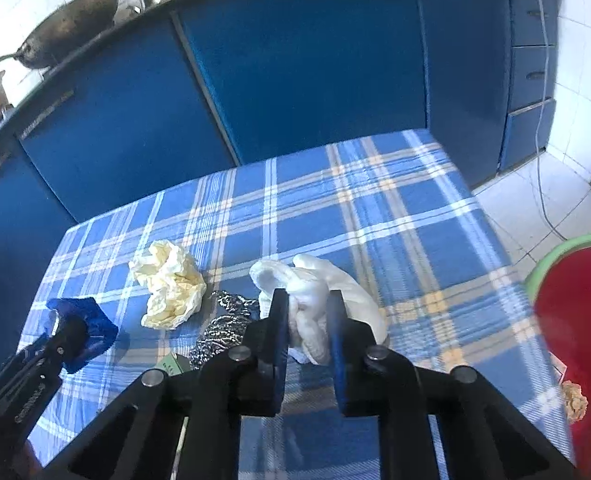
Estimate the distance from the camera to the surface at 404,271. Answer in inches. A rough figure will do. Tell me briefly. Answer: About 7 inches.
depth check: the surface at 549,205 beyond the surface at 347,319? Write 1 for yes and 0 for no. Answer: 1
Can you estimate how far the surface at 328,34 is from the surface at 222,305 (inches)? A rough figure will do. Tell me briefly. Answer: Somewhere around 19 inches.
Please report the distance between the lens and the surface at 222,305. Answer in inches. A rough figure will do. Tell me briefly. Answer: I'd estimate 7 inches.
I need to know which is nearer the camera, the surface at 353,330 or the surface at 518,180. Tell me briefly. Answer: That would be the surface at 353,330.
